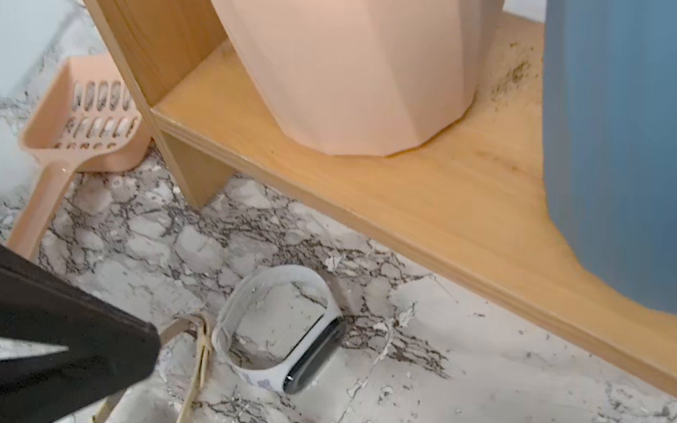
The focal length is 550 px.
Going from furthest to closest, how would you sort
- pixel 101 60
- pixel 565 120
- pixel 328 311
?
pixel 101 60 > pixel 328 311 > pixel 565 120

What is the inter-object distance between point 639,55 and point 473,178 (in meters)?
0.114

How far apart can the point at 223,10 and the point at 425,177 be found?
103 millimetres

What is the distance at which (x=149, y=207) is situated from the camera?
1.191 feet

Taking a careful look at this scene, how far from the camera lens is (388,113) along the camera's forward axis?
225 mm

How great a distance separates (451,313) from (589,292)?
0.313ft

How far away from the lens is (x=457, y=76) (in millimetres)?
226

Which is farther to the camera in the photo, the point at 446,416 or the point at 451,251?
the point at 446,416

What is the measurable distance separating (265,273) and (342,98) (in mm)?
119

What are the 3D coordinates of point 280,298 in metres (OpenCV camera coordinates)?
(-0.032, 0.047, 0.305)

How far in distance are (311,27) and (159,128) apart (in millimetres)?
143

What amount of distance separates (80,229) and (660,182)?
1.089 feet

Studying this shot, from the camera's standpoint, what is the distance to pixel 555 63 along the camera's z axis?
0.165 metres

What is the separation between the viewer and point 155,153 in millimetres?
392

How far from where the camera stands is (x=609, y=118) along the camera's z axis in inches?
5.73

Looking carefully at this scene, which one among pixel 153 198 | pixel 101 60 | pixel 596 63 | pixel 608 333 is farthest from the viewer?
pixel 101 60

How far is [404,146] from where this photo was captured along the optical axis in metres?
0.245

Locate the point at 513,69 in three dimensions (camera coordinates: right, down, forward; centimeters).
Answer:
(8.6, -6.3, 27.8)

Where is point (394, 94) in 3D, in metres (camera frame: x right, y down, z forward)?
(0.022, -0.040, 0.216)

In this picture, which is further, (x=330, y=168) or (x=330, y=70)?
(x=330, y=168)

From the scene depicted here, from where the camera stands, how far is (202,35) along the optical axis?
0.994ft

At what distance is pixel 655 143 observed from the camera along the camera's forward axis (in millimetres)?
137

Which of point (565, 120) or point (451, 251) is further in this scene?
point (451, 251)
